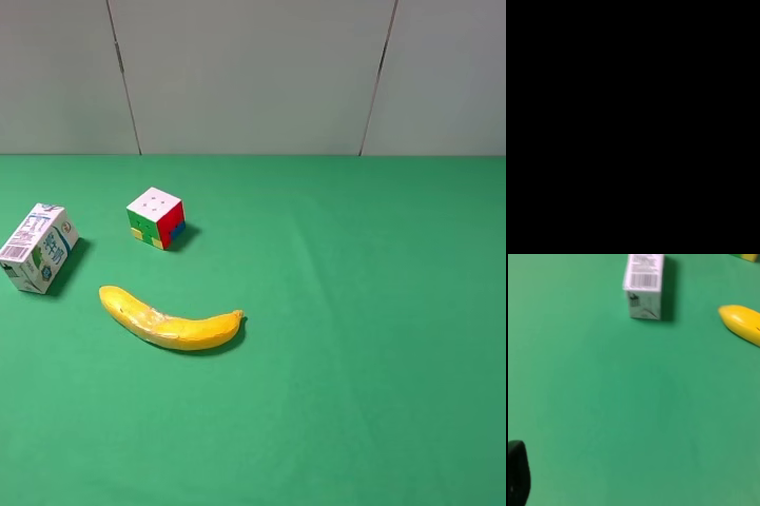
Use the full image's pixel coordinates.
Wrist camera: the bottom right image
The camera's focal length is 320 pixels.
1. Ranking pixel (528, 482) and pixel (658, 440) by distance from the camera, which comes out farther? Answer in a sentence.
Of pixel (528, 482) and pixel (658, 440), the one farther from the camera is pixel (658, 440).
2. What's the z-distance of the carton at (644, 285) from the camera? No need to be exact. Answer in a sentence.
From the viewpoint of this photo, the carton at (644, 285) is 367 millimeters away.
3. What's the camera's distance to pixel (707, 423)? No need to be exact. Answer in a sentence.
From where the picture was taken, pixel (707, 423) is about 371 millimeters away.
4. In this picture, how far from the camera is pixel (592, 352)? No need to be exact. Answer in a sentence.
The estimated depth of pixel (592, 352) from the camera is 405 millimeters.
5. Could you estimate how far pixel (706, 376) is from the camera? No need to be exact. Tell me briefly.
The camera is separated from pixel (706, 376) by 391 millimeters.
